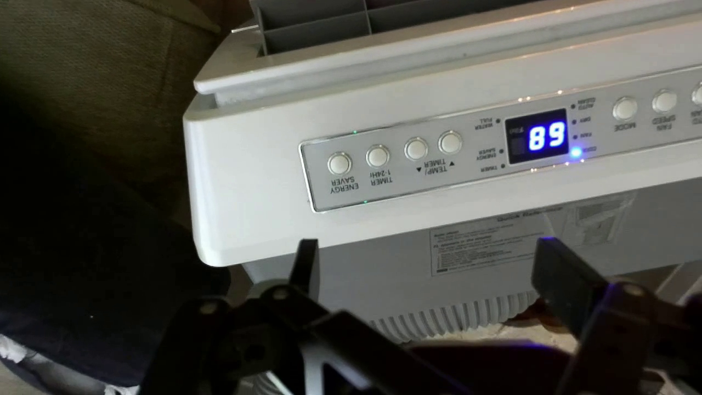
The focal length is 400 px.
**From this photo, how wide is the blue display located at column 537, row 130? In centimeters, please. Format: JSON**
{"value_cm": 3.9}

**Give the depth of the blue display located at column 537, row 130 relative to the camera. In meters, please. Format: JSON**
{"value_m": 0.260}

